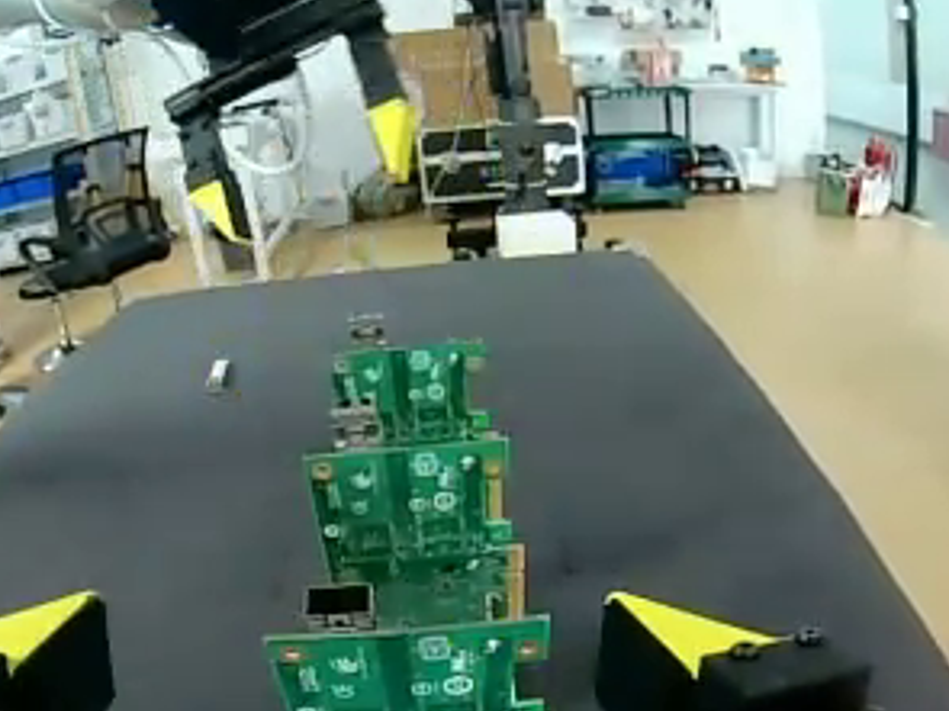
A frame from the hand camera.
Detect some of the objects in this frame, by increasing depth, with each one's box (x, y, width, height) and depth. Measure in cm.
1. green circuit board: [306, 438, 205, 144]; 22.1 cm
2. green circuit board: [335, 341, 154, 103]; 28.5 cm
3. black office chair: [19, 129, 151, 241]; 244.9 cm
4. cardboard box: [392, 19, 184, 110]; 349.1 cm

